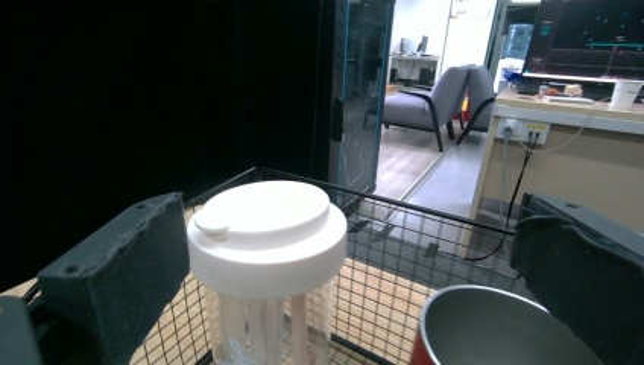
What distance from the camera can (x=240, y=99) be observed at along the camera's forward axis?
1371 mm

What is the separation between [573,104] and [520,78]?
35.5cm

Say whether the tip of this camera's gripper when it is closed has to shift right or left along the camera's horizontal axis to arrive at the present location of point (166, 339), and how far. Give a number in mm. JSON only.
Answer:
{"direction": "left", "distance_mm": 155}

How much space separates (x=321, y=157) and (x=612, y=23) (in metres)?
1.31

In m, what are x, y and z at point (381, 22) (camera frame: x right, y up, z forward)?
(0.307, 0.811, 1.667)

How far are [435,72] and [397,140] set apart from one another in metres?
1.91

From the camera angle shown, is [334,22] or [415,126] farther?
[415,126]

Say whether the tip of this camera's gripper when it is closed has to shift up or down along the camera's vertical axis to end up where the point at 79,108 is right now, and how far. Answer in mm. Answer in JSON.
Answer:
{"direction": "up", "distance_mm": 224}

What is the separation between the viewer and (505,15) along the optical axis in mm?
3738

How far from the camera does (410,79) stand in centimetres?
488.8

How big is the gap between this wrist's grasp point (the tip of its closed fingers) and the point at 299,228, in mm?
53

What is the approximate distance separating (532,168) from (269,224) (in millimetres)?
1403

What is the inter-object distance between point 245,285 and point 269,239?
23 mm

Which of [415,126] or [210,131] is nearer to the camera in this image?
[210,131]

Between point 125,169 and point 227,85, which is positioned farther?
point 227,85

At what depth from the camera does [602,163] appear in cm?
116.4

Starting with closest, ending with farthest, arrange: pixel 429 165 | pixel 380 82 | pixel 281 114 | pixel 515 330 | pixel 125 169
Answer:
1. pixel 515 330
2. pixel 125 169
3. pixel 281 114
4. pixel 380 82
5. pixel 429 165

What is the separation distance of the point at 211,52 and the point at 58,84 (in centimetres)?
54.5

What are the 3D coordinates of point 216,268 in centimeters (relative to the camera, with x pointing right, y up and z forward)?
(-4.8, -3.9, 15.0)

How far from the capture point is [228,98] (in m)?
1.38

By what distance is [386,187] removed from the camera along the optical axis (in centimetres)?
228.0

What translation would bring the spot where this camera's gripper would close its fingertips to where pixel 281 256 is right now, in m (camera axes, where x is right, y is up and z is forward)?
(-0.027, -0.027, 0.038)

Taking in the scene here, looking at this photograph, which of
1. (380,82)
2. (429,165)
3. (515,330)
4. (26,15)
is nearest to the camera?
(515,330)

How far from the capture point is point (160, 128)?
1.21m

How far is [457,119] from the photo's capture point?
3.63 meters

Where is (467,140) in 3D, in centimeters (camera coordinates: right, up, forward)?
(153.0, 43.6, 345.8)

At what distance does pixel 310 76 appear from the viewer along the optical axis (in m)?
1.25
